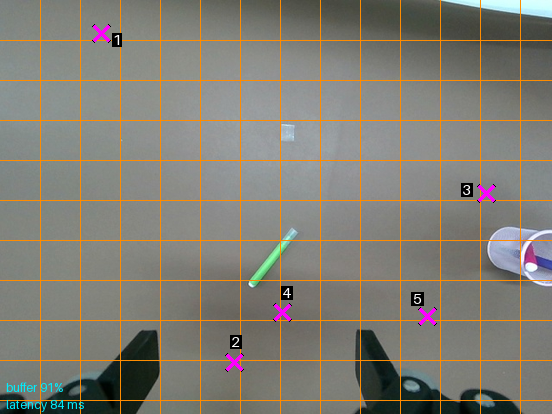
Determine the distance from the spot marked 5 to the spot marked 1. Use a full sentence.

Measured point to point, the spot marked 5 and the spot marked 1 are 789 millimeters apart.

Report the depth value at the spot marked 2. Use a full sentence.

The spot marked 2 has a depth from the camera of 629 millimeters.

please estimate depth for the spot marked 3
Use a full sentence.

The distance between the lens and the spot marked 3 is 612 millimeters.

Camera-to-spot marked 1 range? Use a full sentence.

From where the picture was taken, the spot marked 1 is about 590 millimeters away.

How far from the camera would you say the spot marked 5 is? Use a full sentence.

The spot marked 5 sits 626 millimeters from the camera.

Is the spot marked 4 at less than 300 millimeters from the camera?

no

